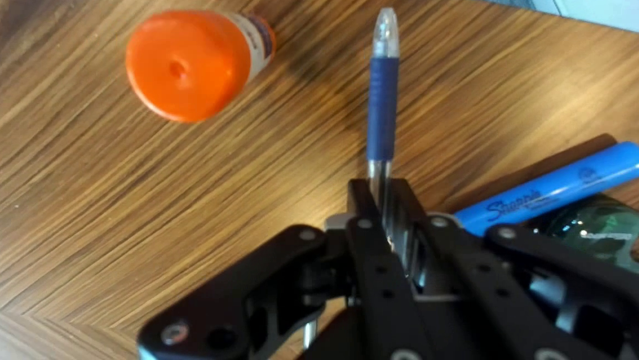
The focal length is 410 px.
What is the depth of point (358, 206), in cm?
14.5
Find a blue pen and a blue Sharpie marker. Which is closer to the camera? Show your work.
Blue pen: at (382, 107), depth ≈ 16.0 cm
Blue Sharpie marker: at (552, 189), depth ≈ 20.0 cm
Compare the depths: 16.0 < 20.0
Closer to the camera: blue pen
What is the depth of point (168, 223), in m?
0.228
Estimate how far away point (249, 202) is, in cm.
22.2
